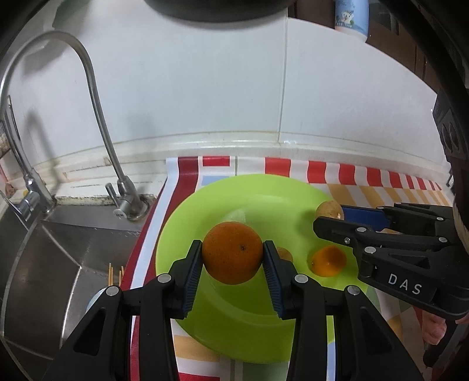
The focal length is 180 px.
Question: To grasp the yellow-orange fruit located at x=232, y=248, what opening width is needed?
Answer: 3.9 cm

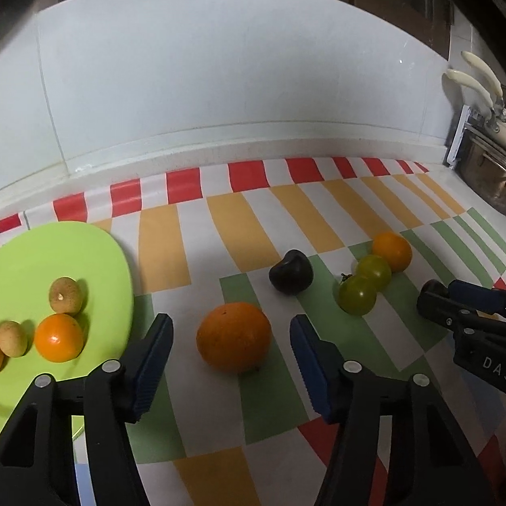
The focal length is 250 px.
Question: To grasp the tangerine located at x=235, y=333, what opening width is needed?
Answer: 3.7 cm

